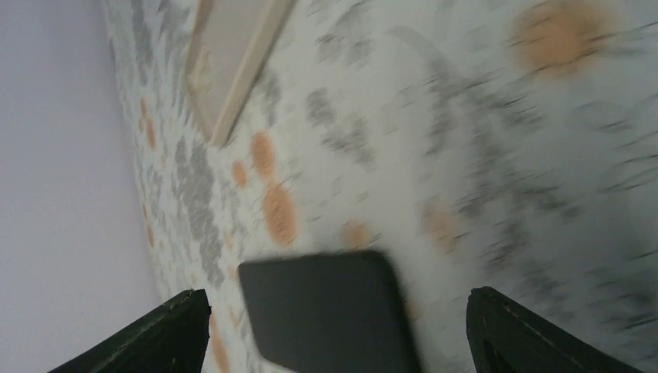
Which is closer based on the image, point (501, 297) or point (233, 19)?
point (501, 297)

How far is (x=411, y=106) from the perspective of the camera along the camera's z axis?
12.4 centimetres

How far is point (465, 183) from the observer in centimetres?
11.3

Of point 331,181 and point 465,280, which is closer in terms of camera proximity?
point 465,280

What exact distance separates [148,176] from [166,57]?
7.93 inches

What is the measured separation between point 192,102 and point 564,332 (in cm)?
30.0

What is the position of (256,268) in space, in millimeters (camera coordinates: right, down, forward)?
(-50, 55, 225)

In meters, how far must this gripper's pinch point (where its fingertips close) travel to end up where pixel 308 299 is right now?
0.093

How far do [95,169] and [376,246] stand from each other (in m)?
0.543

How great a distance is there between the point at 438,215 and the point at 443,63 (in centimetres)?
5.3

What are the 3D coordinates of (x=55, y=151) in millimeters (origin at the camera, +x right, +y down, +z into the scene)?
(-410, -50, 495)

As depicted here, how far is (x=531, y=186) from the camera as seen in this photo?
0.097 meters

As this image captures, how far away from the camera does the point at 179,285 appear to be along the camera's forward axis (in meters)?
0.429

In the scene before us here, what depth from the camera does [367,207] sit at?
0.149 metres

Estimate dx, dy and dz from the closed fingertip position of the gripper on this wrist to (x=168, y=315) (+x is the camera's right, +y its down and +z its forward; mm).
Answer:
(-38, -5, -20)

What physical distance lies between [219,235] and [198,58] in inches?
5.80

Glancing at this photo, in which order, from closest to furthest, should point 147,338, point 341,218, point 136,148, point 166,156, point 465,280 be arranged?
point 147,338
point 465,280
point 341,218
point 166,156
point 136,148

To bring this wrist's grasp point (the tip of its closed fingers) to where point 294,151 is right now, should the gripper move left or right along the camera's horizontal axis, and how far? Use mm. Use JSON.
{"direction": "left", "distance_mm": 22}

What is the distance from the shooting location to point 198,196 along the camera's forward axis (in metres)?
0.322

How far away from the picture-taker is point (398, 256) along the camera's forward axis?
140mm

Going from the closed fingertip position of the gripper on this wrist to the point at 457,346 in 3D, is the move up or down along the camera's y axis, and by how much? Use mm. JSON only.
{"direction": "down", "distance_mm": 25}

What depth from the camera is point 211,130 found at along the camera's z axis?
270 mm

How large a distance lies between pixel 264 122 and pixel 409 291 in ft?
0.423

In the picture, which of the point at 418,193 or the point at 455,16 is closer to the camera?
the point at 455,16

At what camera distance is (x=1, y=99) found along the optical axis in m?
0.467

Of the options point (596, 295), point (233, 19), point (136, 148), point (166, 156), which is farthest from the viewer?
point (136, 148)

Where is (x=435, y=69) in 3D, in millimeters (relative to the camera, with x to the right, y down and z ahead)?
(36, -40, 115)
